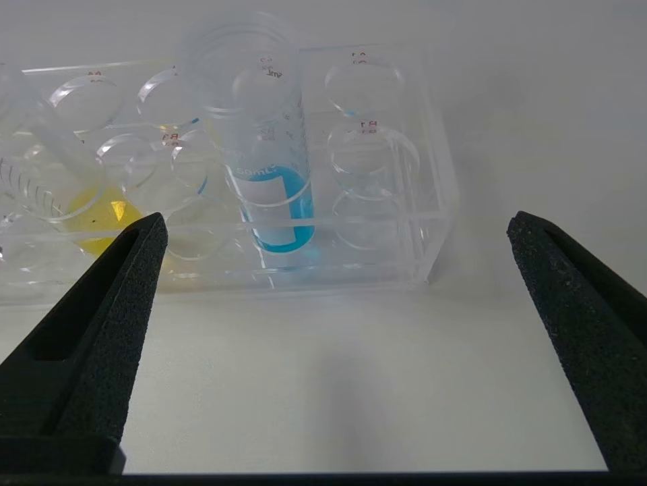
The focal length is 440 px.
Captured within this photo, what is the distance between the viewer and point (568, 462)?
18.0cm

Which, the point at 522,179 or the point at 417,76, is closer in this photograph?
the point at 522,179

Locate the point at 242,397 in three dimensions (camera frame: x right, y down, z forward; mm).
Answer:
(-36, 69, 192)

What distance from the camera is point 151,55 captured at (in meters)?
0.284

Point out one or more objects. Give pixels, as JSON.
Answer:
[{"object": "clear tube rack", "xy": [433, 222]}]

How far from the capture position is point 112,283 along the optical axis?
0.089 m

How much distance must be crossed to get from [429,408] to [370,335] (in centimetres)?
4.0

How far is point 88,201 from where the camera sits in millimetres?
165

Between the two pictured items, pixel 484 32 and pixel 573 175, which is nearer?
pixel 573 175

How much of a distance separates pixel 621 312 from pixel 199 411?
0.540 feet

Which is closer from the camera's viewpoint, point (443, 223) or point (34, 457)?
point (34, 457)

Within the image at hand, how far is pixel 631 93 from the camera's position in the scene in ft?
0.875

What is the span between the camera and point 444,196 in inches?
8.98

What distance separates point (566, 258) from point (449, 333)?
0.113 metres

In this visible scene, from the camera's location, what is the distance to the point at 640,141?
0.251 meters

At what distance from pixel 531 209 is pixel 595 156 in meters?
0.054

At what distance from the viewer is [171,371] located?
0.196 metres

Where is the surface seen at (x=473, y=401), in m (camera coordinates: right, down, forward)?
(0.065, 0.069, 0.191)
